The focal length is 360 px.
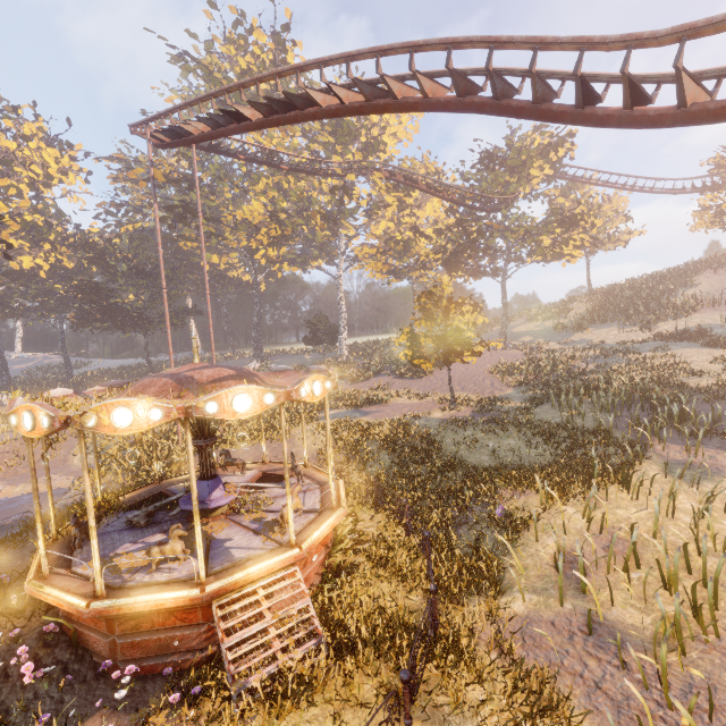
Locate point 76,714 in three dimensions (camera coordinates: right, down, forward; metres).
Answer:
(-5.15, 6.32, 6.53)

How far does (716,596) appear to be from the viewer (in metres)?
6.77

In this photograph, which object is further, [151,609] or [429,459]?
[429,459]

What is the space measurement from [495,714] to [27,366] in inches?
3803

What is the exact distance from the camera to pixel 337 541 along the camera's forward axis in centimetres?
988

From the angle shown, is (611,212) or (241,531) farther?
(611,212)

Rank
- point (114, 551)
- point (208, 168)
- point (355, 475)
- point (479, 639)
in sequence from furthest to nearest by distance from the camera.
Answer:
point (208, 168), point (355, 475), point (114, 551), point (479, 639)

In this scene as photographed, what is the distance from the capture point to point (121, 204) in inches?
2124

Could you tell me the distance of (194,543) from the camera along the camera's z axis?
8891 millimetres

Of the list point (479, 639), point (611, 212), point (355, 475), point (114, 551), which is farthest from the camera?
point (611, 212)

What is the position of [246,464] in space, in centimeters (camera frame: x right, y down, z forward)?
(-462, 403, 1442)

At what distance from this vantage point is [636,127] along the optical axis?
22.7 ft

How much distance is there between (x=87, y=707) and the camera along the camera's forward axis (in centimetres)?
666

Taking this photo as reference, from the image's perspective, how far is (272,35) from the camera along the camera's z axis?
1582 inches

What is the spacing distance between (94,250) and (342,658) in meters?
55.2

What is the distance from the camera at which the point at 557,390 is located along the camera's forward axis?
830 inches

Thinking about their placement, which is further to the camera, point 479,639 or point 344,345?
point 344,345

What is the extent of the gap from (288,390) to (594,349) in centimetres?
2916

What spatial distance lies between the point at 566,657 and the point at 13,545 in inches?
591

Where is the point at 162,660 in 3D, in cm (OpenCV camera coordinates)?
(-402, 597, 728)

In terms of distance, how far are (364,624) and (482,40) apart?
12.1 meters

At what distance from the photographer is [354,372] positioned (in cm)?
3659

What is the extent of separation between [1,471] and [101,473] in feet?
28.0
